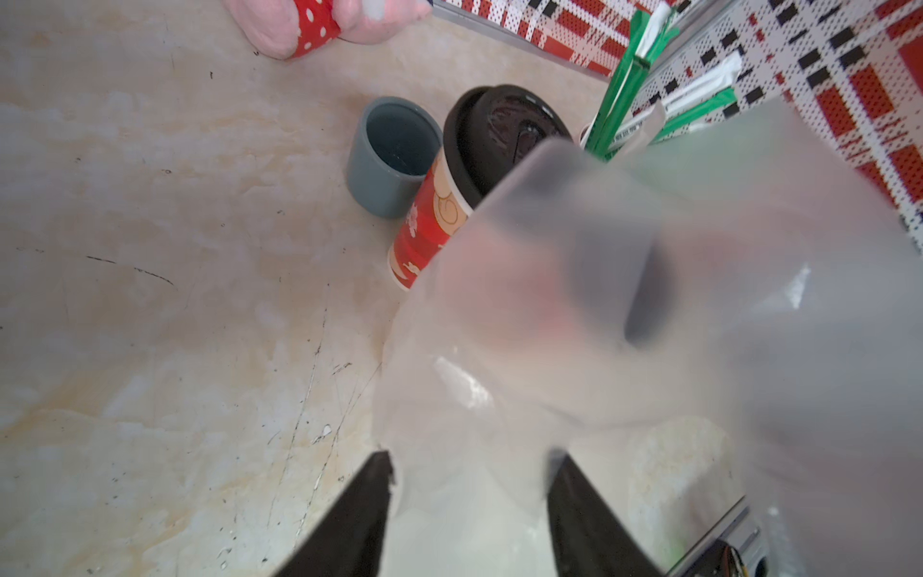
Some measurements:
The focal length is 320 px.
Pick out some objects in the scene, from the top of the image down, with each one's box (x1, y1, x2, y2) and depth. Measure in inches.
green wrapped stick: [590, 56, 650, 159]; 8.6 in
red paper coffee cup: [388, 85, 570, 289]; 6.3 in
gray cup: [346, 97, 442, 219]; 12.1 in

